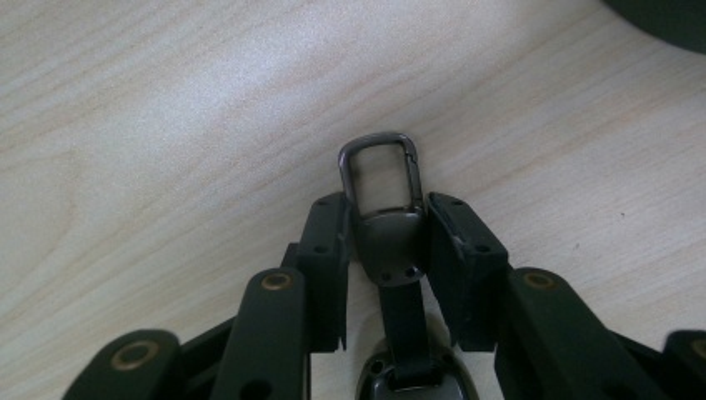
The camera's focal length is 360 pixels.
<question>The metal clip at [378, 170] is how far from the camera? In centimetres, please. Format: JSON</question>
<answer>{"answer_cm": 10.2}</answer>
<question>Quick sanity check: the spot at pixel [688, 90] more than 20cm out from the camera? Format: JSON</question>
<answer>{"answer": false}</answer>
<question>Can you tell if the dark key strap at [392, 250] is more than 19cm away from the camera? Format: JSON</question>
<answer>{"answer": false}</answer>
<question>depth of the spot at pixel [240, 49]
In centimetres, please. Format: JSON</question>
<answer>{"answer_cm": 9.5}</answer>
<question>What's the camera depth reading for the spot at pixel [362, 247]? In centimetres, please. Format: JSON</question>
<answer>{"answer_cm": 9.0}</answer>
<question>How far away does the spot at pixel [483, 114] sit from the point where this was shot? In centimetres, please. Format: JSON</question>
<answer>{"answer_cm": 10.0}</answer>
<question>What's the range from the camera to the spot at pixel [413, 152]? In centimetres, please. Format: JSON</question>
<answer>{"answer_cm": 10.1}</answer>
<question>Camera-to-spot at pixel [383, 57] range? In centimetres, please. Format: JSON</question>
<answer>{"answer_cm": 9.6}</answer>
